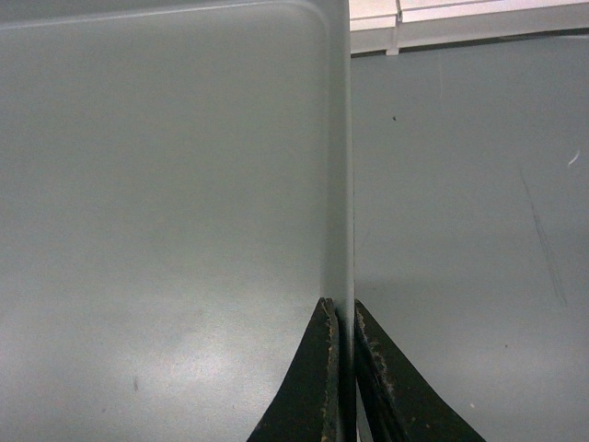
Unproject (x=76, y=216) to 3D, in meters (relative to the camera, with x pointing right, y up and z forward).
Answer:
(-0.080, 0.004, 0.132)

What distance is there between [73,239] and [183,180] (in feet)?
0.141

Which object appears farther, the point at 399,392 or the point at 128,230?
the point at 128,230

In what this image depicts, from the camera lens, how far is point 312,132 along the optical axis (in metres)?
0.136

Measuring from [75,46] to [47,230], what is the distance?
9.6 cm

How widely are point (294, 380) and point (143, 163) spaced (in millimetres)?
105

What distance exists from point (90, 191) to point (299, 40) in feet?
0.338

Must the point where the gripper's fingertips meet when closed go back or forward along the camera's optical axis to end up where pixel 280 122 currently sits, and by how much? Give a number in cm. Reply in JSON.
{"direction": "forward", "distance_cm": 3.9}

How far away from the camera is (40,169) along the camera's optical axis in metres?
0.143

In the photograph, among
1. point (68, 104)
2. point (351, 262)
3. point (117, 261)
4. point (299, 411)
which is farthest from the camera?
point (68, 104)

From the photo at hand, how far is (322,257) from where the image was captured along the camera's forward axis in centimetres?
11.4

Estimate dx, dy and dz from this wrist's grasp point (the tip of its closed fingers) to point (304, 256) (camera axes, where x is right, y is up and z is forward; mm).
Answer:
(-8, 14, 15)

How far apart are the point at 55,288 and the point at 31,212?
1.35 inches

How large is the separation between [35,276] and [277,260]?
8.3 cm

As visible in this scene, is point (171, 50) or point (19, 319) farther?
point (171, 50)

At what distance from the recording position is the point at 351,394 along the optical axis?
0.274 ft

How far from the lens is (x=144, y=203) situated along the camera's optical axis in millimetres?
131

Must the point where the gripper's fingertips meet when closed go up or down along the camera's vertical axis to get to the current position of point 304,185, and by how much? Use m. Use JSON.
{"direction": "up", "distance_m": 0.037}

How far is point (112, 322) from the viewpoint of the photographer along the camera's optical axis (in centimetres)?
11.5

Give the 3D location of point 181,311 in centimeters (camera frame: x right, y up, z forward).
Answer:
(-3.7, -2.6, 11.4)

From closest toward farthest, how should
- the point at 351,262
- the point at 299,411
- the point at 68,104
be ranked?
the point at 299,411
the point at 351,262
the point at 68,104

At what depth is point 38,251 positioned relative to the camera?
12.8cm

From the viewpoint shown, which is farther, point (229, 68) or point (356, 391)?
point (229, 68)

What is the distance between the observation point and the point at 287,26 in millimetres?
159

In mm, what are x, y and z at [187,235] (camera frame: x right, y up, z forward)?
(-38, -3, 124)

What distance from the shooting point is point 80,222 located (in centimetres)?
13.0

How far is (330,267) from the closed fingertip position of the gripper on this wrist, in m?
0.013
